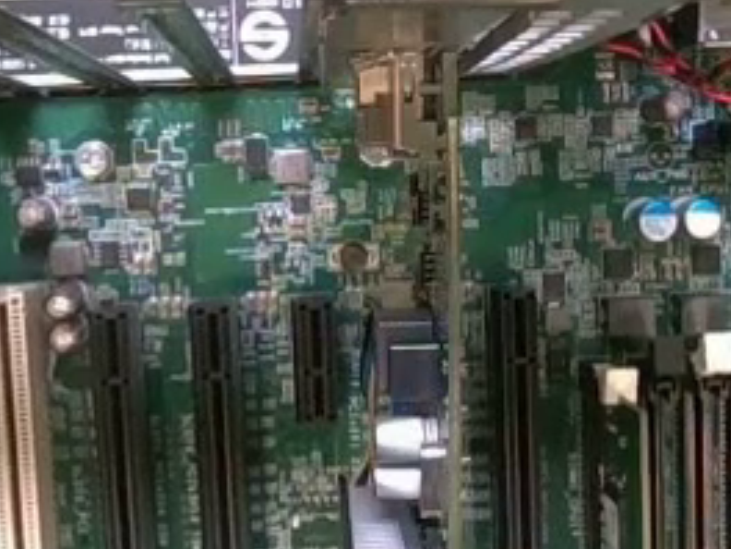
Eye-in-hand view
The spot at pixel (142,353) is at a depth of 22.4 centimetres.
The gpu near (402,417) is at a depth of 14.9 centimetres.
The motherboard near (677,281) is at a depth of 23.2 centimetres.
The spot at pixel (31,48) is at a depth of 15.1 centimetres.
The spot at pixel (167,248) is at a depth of 22.4 centimetres.
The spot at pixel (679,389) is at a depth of 22.4 centimetres.
